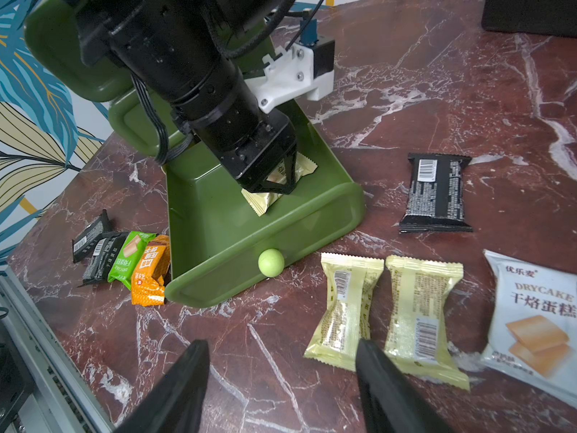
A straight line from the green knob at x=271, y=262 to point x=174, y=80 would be 148 mm long.
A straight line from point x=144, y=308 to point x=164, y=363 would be 78 mm long.
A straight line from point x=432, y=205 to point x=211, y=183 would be 280 mm long.
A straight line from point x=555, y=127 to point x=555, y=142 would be 17 mm long.
